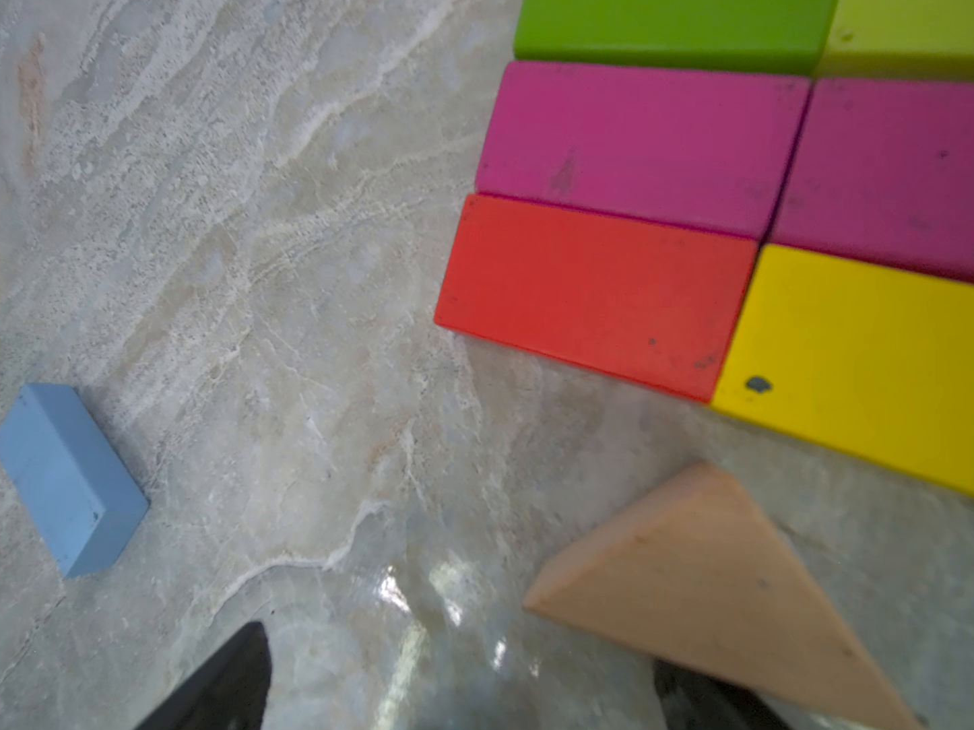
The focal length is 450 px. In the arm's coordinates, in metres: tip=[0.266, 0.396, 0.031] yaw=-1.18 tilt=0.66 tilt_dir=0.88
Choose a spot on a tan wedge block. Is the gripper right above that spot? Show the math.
Tan wedge block: pixel (711, 584)
Where the gripper would land: (496, 615)
Gap right in the image ≈ 0.045 m
Gap up in the image ≈ 0.019 m
Image right, in the arm's axes = (cos(yaw), sin(yaw)) = (cos(-1.18), sin(-1.18)) = (0.381, -0.925)
Image up, in the arm's axes = (-sin(yaw), cos(yaw)) = (0.925, 0.381)
Move = gap right · image right + gap up · image up = 0.045 · (0.381, -0.925) + 0.019 · (0.925, 0.381) = (0.035, -0.034) m
New position = tip + move = (0.266, 0.396) + (0.035, -0.034) = (0.301, 0.362) m
Length of the move = √(0.035² + (-0.034)²) = 0.049 m
Lined up (within 0.02 m)? 0.049 ≥ 0.02, so no
